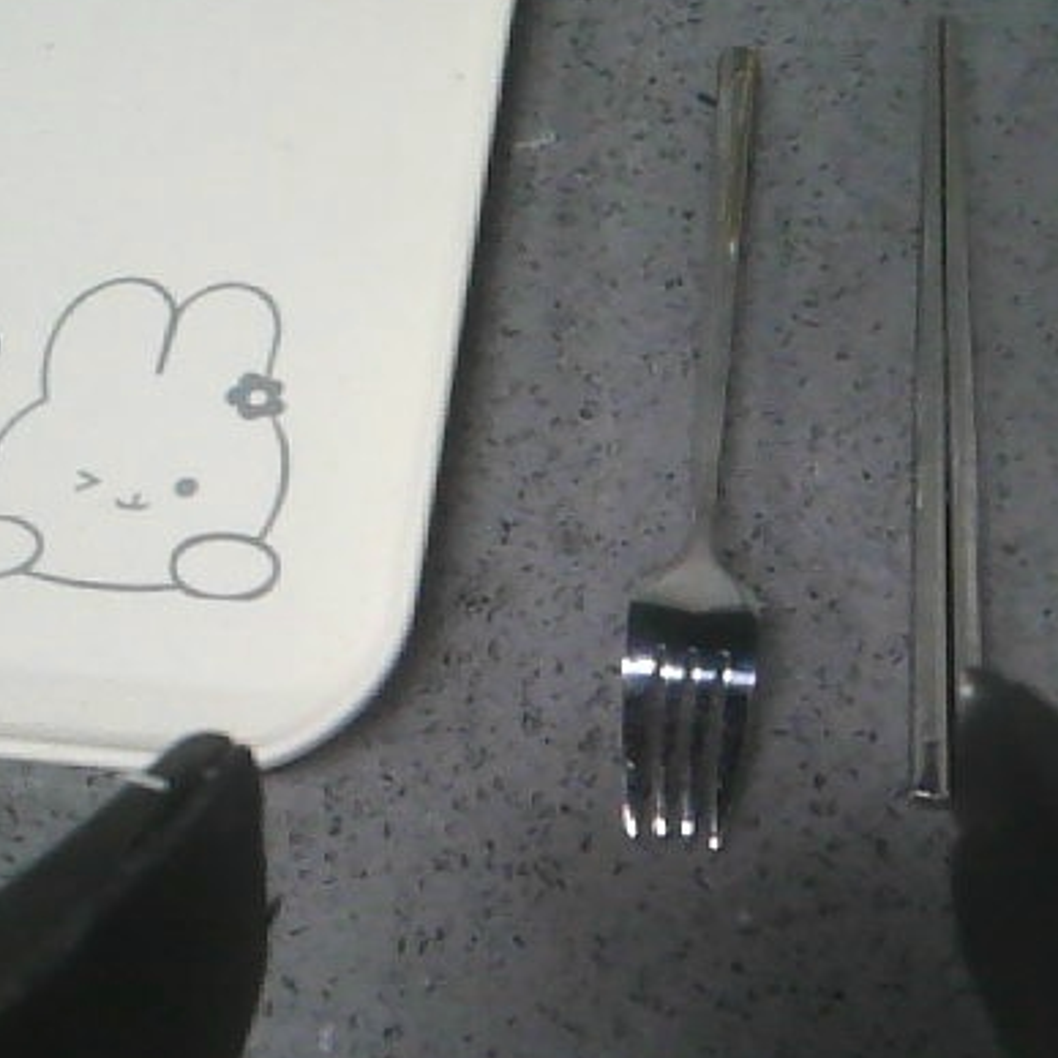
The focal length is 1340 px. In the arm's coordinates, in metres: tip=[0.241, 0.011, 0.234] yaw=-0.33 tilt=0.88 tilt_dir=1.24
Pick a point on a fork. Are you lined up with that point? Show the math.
Fork: at (693, 617)
Going straight down, the gripper lands at: (630, 1019)
Gap right in the picture ≈ 0.014 m
Gap up in the picture ≈ 0.068 m
Picture right, in the arm's axes = (cos(yaw), sin(yaw)) = (cos(-0.33), sin(-0.33)) = (0.946, -0.324)
Picture up, in the arm's axes = (-sin(yaw), cos(yaw)) = (0.324, 0.946)
Move = gap right · picture right + gap up · picture up = 0.014 · (0.946, -0.324) + 0.068 · (0.324, 0.946) = (0.035, 0.060) m
New position = tip + move = (0.241, 0.011) + (0.035, 0.060) = (0.276, 0.071) m
Length of the move = √(0.035² + 0.060²) = 0.069 m
Lined up (within 0.02 m)? 0.069 ≥ 0.02, so no
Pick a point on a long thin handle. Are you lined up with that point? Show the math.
Long thin handle: at (737, 74)
Going straight down, the gripper lands at: (630, 1019)
Gap right in the picture ≈ 0.032 m
Gap up in the picture ≈ 0.204 m
Picture right, in the arm's axes = (cos(yaw), sin(yaw)) = (cos(-0.33), sin(-0.33)) = (0.946, -0.324)
Picture up, in the arm's axes = (-sin(yaw), cos(yaw)) = (0.324, 0.946)
Move = gap right · picture right + gap up · picture up = 0.032 · (0.946, -0.324) + 0.204 · (0.324, 0.946) = (0.096, 0.183) m
New position = tip + move = (0.241, 0.011) + (0.096, 0.183) = (0.337, 0.194) m
Length of the move = √(0.096² + 0.183²) = 0.207 m
Lined up (within 0.02 m)? 0.207 ≥ 0.02, so no
